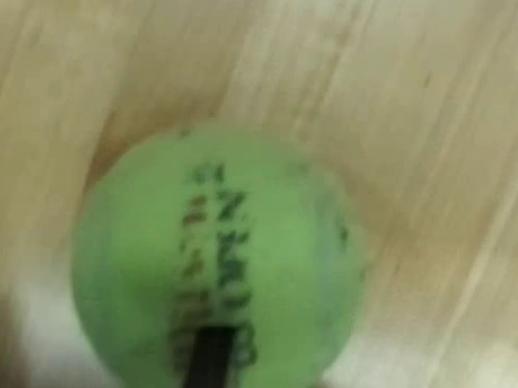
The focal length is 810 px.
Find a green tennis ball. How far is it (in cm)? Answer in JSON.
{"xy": [213, 236], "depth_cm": 16.5}
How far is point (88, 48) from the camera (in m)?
0.207
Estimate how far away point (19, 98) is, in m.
0.206
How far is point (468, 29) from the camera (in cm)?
21.7
